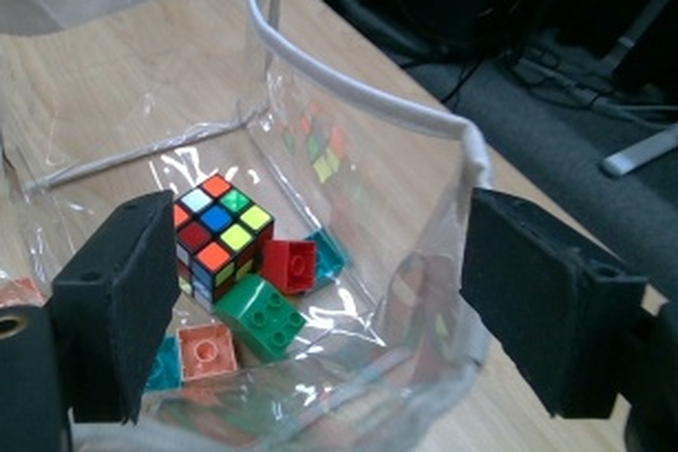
A gripper closing on the green block @ 261,318 needs an opening of about five centimetres.
